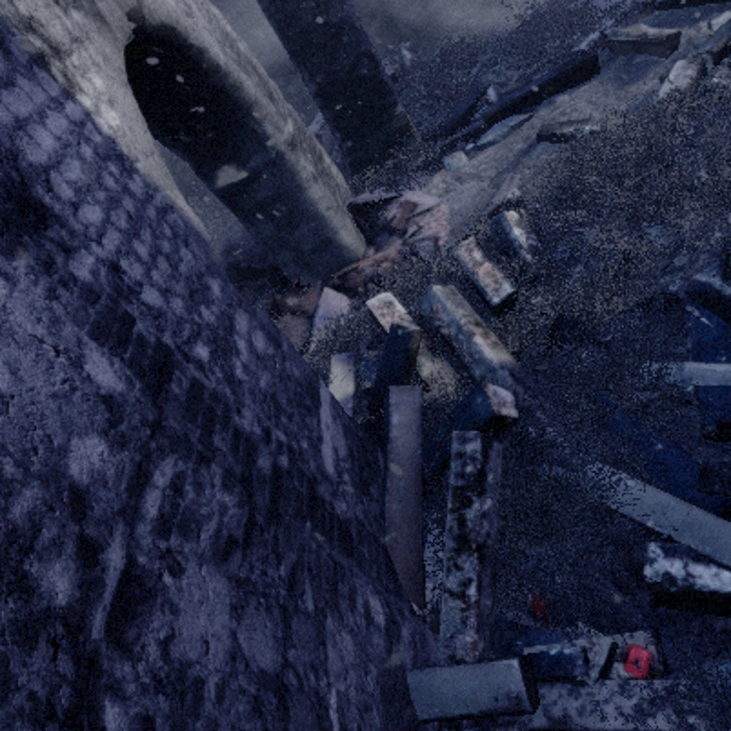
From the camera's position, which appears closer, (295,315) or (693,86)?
(693,86)

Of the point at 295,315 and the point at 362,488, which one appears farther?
the point at 295,315

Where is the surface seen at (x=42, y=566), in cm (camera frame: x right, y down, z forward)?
(-74, 46, 129)

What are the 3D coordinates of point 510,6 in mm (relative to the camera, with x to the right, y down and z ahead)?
(1912, -4787, 7951)

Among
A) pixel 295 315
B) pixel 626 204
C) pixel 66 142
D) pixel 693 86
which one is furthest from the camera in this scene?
pixel 295 315

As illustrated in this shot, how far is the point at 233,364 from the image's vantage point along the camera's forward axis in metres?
2.55

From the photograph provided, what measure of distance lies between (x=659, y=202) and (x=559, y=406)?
165cm

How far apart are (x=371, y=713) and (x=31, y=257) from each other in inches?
81.9

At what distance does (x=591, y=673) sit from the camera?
2542mm

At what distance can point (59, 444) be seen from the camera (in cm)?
150

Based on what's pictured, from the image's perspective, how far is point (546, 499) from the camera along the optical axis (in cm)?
314

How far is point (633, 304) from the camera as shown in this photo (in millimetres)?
3677

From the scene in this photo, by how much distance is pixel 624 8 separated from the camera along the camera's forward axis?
672 cm

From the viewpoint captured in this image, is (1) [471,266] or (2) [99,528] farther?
(1) [471,266]

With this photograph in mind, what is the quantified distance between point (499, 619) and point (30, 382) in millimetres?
2564

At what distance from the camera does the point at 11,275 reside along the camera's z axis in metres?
1.62

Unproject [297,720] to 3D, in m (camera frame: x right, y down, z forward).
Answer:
(-0.23, 1.16, 1.86)

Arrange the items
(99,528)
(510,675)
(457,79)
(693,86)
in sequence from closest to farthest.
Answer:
1. (99,528)
2. (510,675)
3. (693,86)
4. (457,79)

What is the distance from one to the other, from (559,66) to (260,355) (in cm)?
559

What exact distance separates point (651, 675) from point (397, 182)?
5.67m

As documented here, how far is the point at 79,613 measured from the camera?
1346 millimetres

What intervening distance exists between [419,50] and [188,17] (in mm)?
6672

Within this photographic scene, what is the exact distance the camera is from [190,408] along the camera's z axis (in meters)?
2.15
